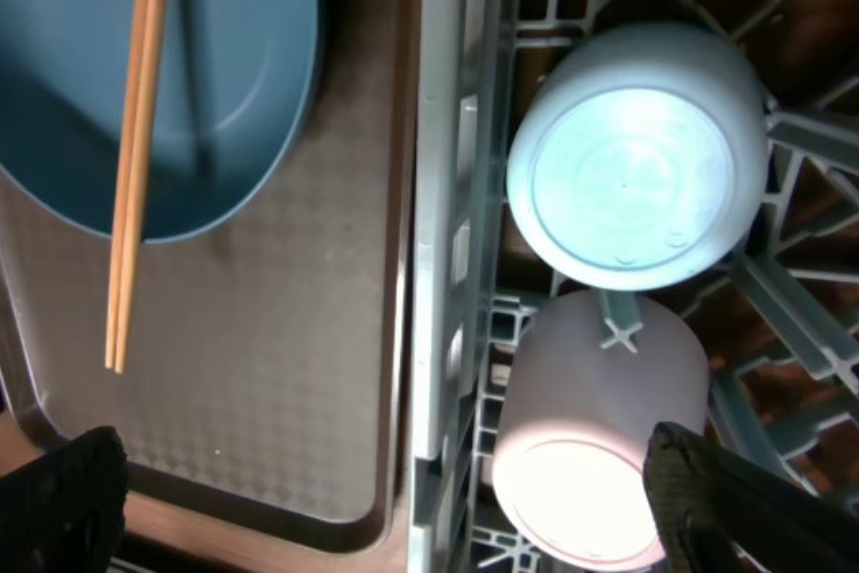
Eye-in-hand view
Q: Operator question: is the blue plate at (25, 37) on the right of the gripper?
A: No.
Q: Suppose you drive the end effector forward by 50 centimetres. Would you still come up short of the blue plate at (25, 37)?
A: No.
